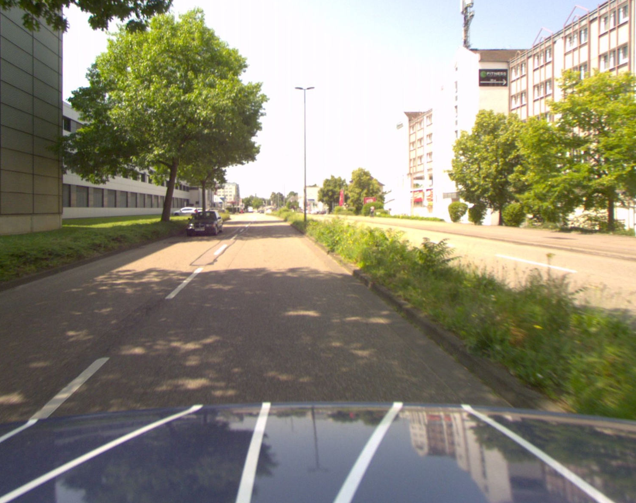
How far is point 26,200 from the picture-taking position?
62.0 feet

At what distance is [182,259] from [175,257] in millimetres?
634

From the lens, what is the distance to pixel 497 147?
2808 centimetres

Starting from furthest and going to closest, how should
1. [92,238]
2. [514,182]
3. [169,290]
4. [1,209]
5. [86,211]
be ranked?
[86,211] > [514,182] > [1,209] > [92,238] > [169,290]

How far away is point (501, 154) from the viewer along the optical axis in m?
28.2

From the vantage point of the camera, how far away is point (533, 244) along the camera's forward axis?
1745 centimetres

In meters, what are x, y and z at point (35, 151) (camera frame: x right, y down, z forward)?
(-15.96, -5.56, 19.42)

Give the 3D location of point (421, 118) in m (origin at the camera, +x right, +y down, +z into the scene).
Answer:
(16.49, -22.01, 64.71)

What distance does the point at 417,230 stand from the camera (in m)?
28.3

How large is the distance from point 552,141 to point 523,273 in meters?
14.5

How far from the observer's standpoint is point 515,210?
2783 centimetres

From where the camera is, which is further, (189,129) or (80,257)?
(189,129)

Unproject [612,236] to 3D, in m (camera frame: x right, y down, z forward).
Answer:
(13.58, -0.88, 20.42)

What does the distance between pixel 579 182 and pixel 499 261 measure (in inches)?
439

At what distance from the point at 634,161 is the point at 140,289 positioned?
69.8ft

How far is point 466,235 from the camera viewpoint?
22.6m

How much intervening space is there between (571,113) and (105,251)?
22.1m

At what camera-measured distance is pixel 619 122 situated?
61.9 ft

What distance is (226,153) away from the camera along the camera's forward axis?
2450cm

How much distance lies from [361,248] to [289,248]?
17.5 ft

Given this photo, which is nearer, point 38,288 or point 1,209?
point 38,288

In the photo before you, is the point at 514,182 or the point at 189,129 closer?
the point at 189,129

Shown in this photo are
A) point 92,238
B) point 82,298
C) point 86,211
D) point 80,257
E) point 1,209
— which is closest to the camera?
point 82,298
